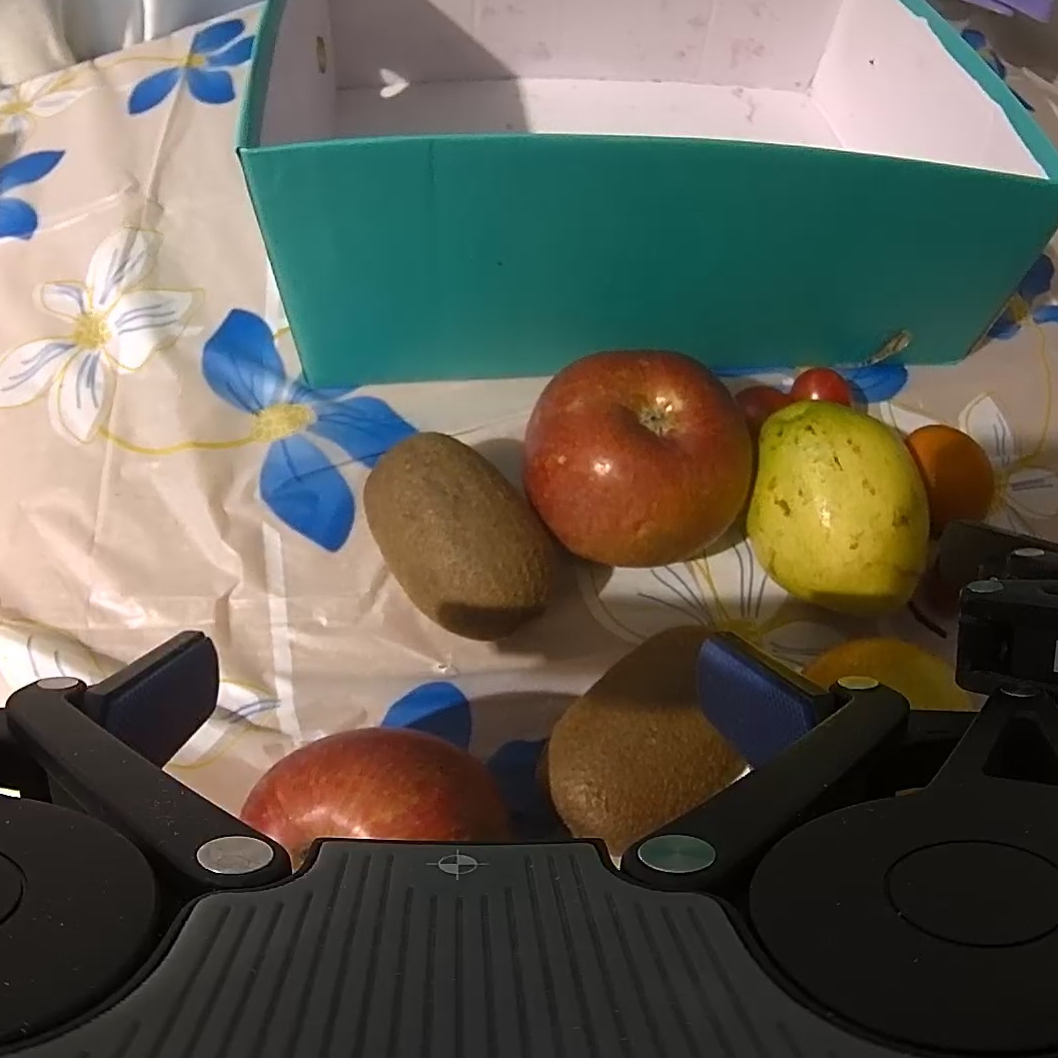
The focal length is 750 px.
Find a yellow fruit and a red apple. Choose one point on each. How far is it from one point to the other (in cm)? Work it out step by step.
Yellow fruit: pixel (900, 665), depth ≈ 17.5 cm
Red apple: pixel (639, 443), depth ≈ 19.6 cm
Gap in the image plane ≈ 9.6 cm
Depth gap = 19.6 − 17.5 = 2.1 cm
Straight-line distance = √(gap in the image plane² + depth gap²) = √(9.6² + 2.1²) = 9.8 cm
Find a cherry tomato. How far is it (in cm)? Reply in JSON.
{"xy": [822, 376], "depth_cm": 24.3}
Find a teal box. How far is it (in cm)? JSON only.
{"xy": [533, 136], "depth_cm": 17.8}
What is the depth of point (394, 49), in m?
0.351
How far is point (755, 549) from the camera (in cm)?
21.8
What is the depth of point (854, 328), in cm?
25.0
